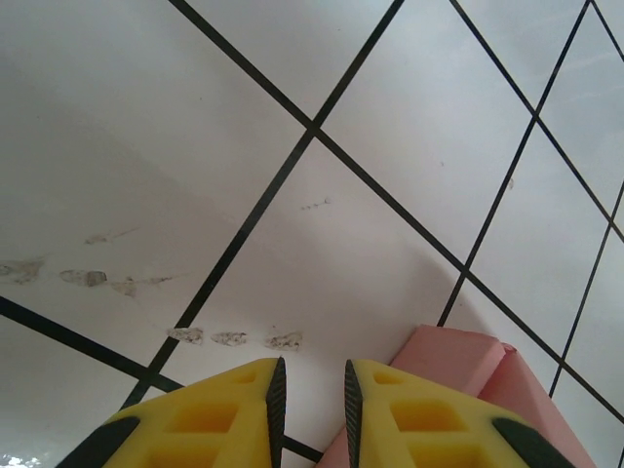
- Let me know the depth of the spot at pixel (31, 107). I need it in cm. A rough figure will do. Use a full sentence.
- The estimated depth of the spot at pixel (31, 107) from the camera is 10 cm.
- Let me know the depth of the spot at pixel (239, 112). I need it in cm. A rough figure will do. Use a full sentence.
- The estimated depth of the spot at pixel (239, 112) from the camera is 13 cm.
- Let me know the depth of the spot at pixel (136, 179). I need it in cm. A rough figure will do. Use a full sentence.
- The estimated depth of the spot at pixel (136, 179) from the camera is 11 cm.
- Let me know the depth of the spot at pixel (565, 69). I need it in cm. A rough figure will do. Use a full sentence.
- The estimated depth of the spot at pixel (565, 69) from the camera is 22 cm.
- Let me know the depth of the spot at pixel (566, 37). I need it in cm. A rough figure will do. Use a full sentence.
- The estimated depth of the spot at pixel (566, 37) from the camera is 22 cm.
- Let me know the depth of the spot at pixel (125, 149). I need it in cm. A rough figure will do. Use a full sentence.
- The estimated depth of the spot at pixel (125, 149) from the camera is 11 cm.
